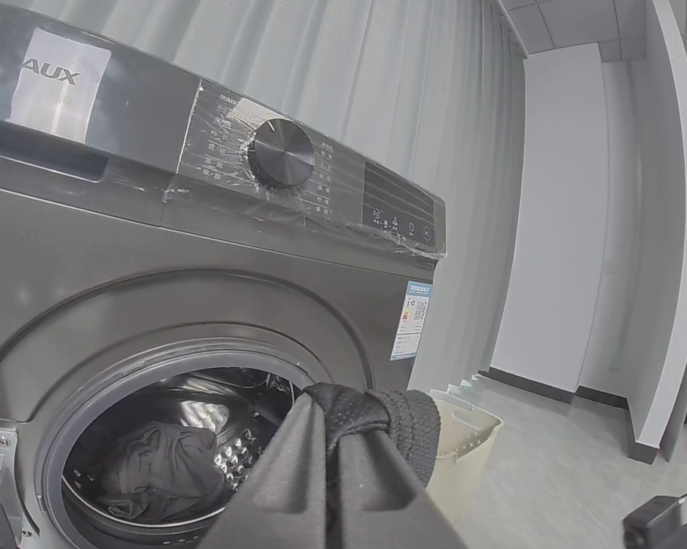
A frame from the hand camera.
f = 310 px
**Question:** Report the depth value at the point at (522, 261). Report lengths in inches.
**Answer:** 89.8 in.

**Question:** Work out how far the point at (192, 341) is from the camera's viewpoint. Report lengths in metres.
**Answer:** 0.252 m.

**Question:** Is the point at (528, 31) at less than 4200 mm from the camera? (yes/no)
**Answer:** Yes.

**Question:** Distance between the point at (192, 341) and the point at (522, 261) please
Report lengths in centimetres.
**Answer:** 255.0 cm.

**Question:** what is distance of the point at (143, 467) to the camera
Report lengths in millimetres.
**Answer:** 395 mm.

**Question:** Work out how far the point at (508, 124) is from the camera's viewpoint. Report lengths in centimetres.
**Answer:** 202.2 cm.

